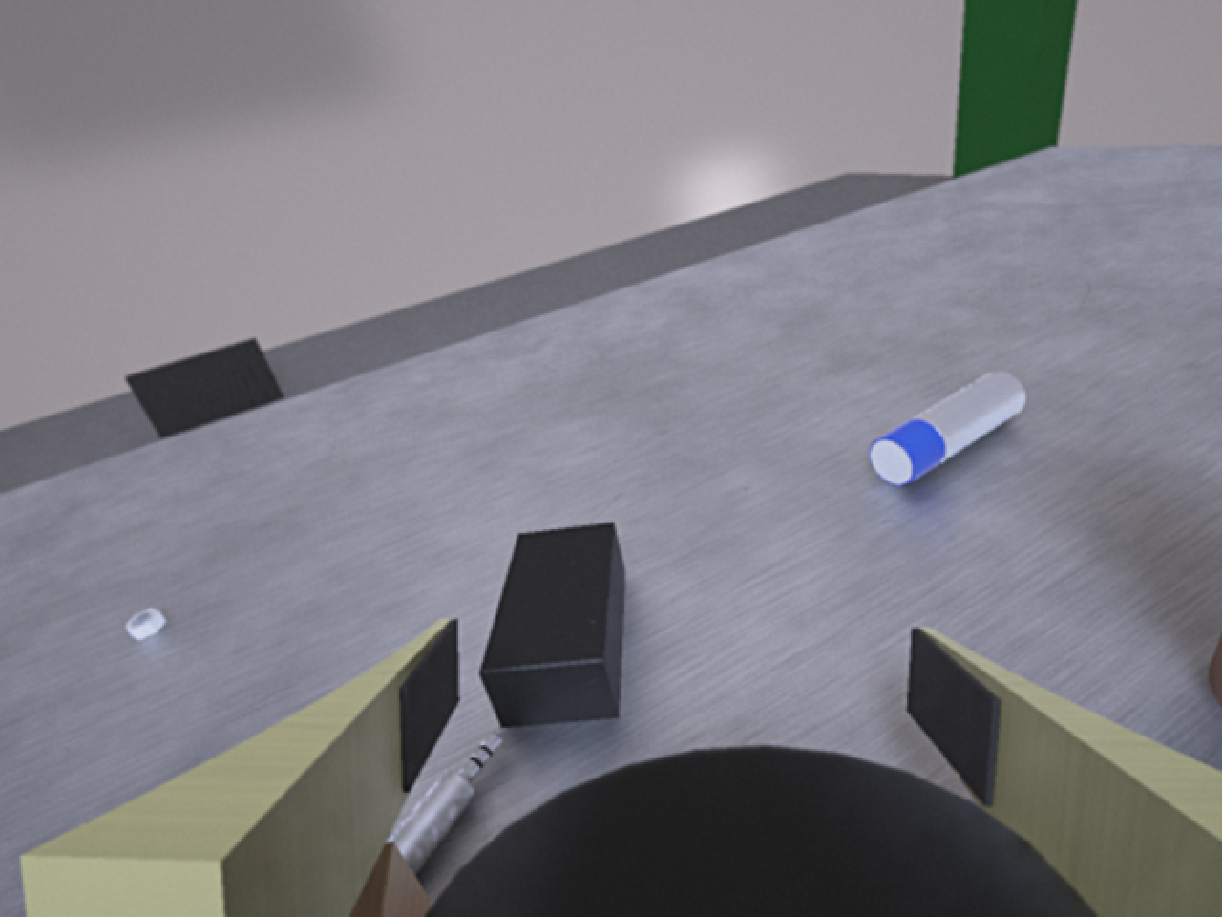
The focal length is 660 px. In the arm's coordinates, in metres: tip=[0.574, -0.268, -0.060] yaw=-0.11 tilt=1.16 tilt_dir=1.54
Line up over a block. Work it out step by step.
Block: pixel (558, 629)
Where the gripper would land if it went straight down: (702, 774)
Gap right in the picture ≈ -0.032 m
Gap up in the picture ≈ 0.029 m
Picture right, in the arm's axes = (cos(yaw), sin(yaw)) = (cos(-0.11), sin(-0.11)) = (0.994, -0.110)
Picture up, in the arm's axes = (-sin(yaw), cos(yaw)) = (0.110, 0.994)
Move = gap right × picture right + gap up × picture up = -0.032 × (0.994, -0.110) + 0.029 × (0.110, 0.994) = (-0.029, 0.032) m
New position = tip + move = (0.574, -0.268) + (-0.029, 0.032) = (0.545, -0.236) m
Length of the move = √((-0.029)² + 0.032²) = 0.043 m
Already lined up (within 0.02 m)? 0.043 ≥ 0.02, so no
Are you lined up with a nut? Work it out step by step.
Nut: pixel (146, 623)
Where the gripper would land if it went straight down: (702, 774)
Gap right in the picture ≈ -0.190 m
Gap up in the picture ≈ 0.073 m
Picture right, in the arm's axes = (cos(yaw), sin(yaw)) = (cos(-0.11), sin(-0.11)) = (0.994, -0.110)
Picture up, in the arm's axes = (-sin(yaw), cos(yaw)) = (0.110, 0.994)
Move = gap right × picture right + gap up × picture up = -0.190 × (0.994, -0.110) + 0.073 × (0.110, 0.994) = (-0.181, 0.093) m
New position = tip + move = (0.574, -0.268) + (-0.181, 0.093) = (0.393, -0.175) m
Length of the move = √((-0.181)² + 0.093²) = 0.203 m
Lined up (within 0.02 m)? 0.203 ≥ 0.02, so no
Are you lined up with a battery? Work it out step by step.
Battery: pixel (946, 428)
Where the gripper would land if it went straight down: (702, 774)
Gap right in the picture ≈ 0.095 m
Gap up in the picture ≈ 0.110 m
Picture right, in the arm's axes = (cos(yaw), sin(yaw)) = (cos(-0.11), sin(-0.11)) = (0.994, -0.110)
Picture up, in the arm's axes = (-sin(yaw), cos(yaw)) = (0.110, 0.994)
Move = gap right × picture right + gap up × picture up = 0.095 × (0.994, -0.110) + 0.110 × (0.110, 0.994) = (0.107, 0.099) m
New position = tip + move = (0.574, -0.268) + (0.107, 0.099) = (0.681, -0.169) m
Length of the move = √(0.107² + 0.099²) = 0.146 m
Lined up (within 0.02 m)? 0.146 ≥ 0.02, so no
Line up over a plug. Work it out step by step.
Plug: pixel (440, 809)
Where the gripper would land if it went straight down: (702, 774)
Gap right in the picture ≈ -0.058 m
Gap up in the picture ≈ -0.008 m
Picture right, in the arm's axes = (cos(yaw), sin(yaw)) = (cos(-0.11), sin(-0.11)) = (0.994, -0.110)
Picture up, in the arm's axes = (-sin(yaw), cos(yaw)) = (0.110, 0.994)
Move = gap right × picture right + gap up × picture up = -0.058 × (0.994, -0.110) + (-0.008) × (0.110, 0.994) = (-0.059, -0.002) m
New position = tip + move = (0.574, -0.268) + (-0.059, -0.002) = (0.515, -0.270) m
Length of the move = √((-0.059)² + (-0.002)²) = 0.059 m
Already lined up (within 0.02 m)? 0.059 ≥ 0.02, so no
